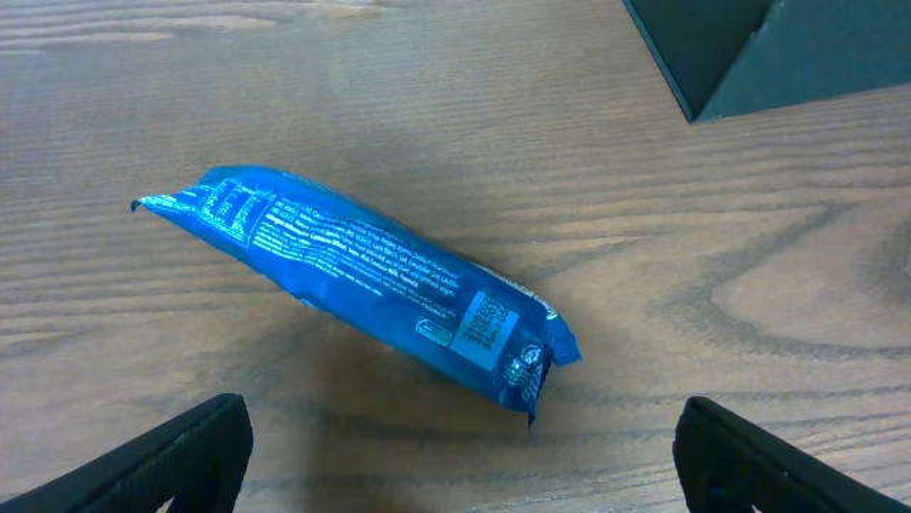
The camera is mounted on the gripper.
Find the left/right offset of the blue packet at pixel [450, 312] relative to the tips of the gripper. Use inches.
left by 0.1
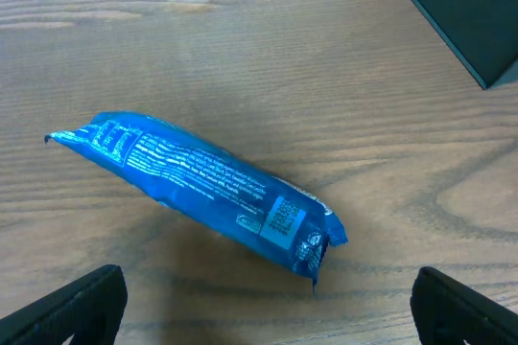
Find the left/right offset of the blue packet at pixel [185, 172] relative to the tips of the gripper. Use inches.
left by 1.8
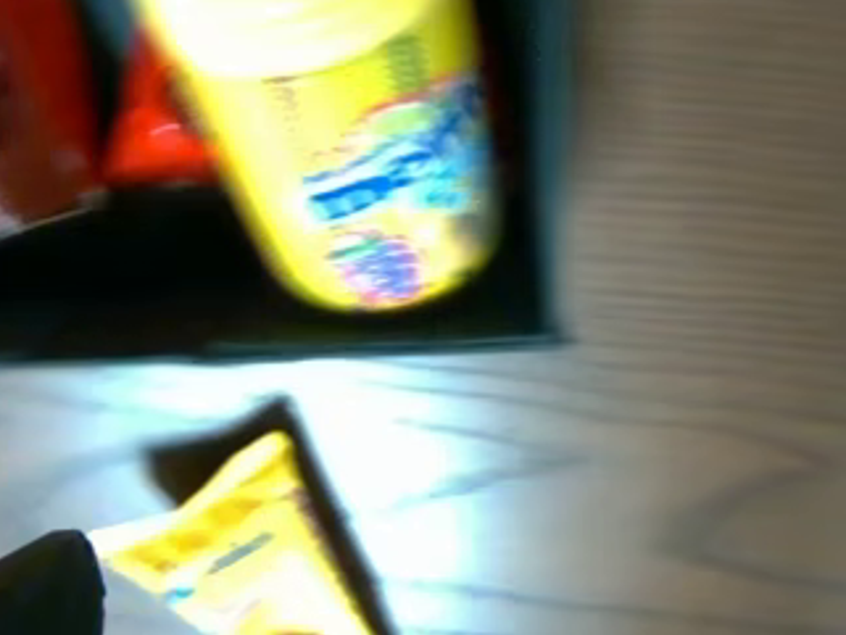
Find the left/right offset of the container at pixel [135, 285] relative to the tips of the gripper. Use inches.
left by 4.1
